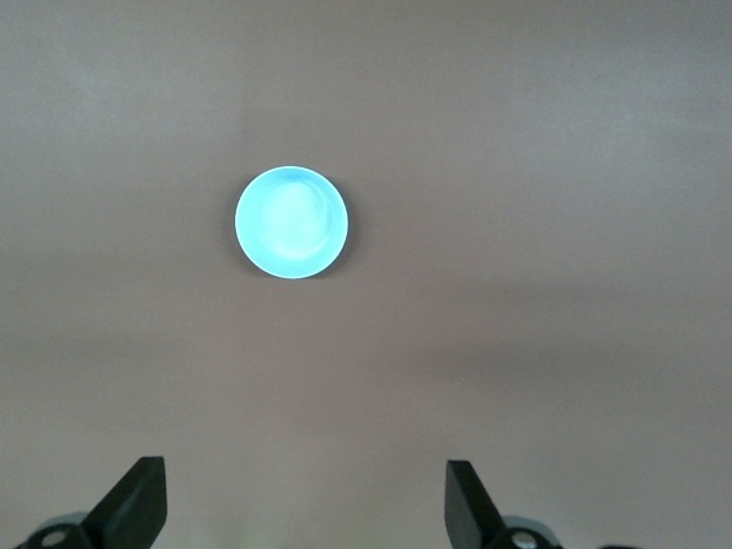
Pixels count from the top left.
In the gripper frame, how far must I translate up or down so I'm aligned with the blue bowl located at (290, 218)? Use cm. Number only. Count down as positive.

-10

Is the tool tip left of the blue bowl located at (290, 218)? Return a boolean.

False

depth from camera for the blue bowl located at (290, 218)
Use cm. Number only.

55

